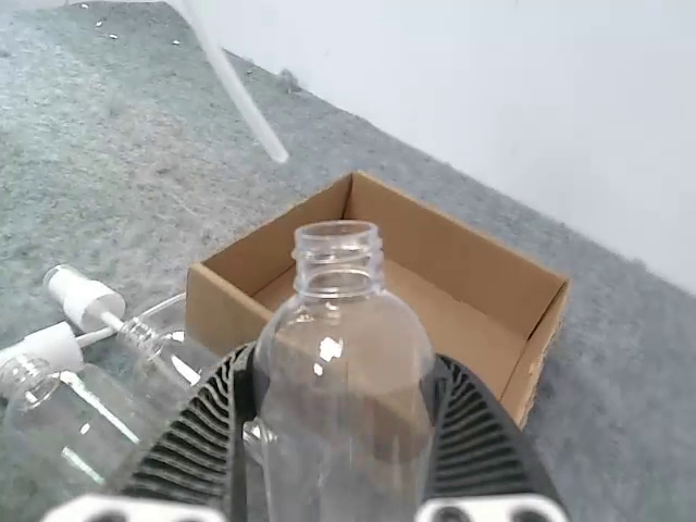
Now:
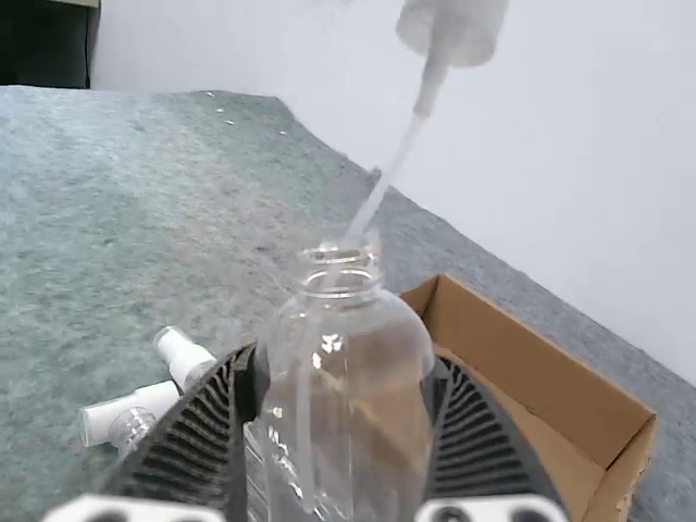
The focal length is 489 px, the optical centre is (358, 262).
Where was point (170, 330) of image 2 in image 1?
[59, 269]
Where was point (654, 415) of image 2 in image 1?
[566, 282]
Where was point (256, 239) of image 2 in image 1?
[154, 162]
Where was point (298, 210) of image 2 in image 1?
[201, 125]
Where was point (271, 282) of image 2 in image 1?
[175, 204]
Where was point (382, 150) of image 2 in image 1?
[288, 49]
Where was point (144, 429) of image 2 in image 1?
[33, 374]
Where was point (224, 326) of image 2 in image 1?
[126, 258]
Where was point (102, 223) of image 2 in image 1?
out of view
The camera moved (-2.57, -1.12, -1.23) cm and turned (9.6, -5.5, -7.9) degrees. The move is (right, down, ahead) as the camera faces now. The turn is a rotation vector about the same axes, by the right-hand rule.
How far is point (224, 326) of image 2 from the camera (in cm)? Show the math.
Same point in image 1: (126, 258)
Lens distortion: small
With the camera's turn undone = (126, 258) rotated by (-9.6, 5.5, 7.9) degrees = (177, 311)
Disparity in x = 177 - 224 = -47 px
Pixels from centre = 177 - 358 = -181 px
Depth = (focal length * move right - pixels from centre * move ahead) / disparity = (489 * (-2.57) - (-181) * (-1.23)) / (-47) = (-1256.73 - 222.63) / (-47) = -1479.36 / (-47) = 31.5 cm
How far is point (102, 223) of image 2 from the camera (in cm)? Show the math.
Same point in image 1: out of view, so can't triangulate
Depth by eye ~ 37.6 cm
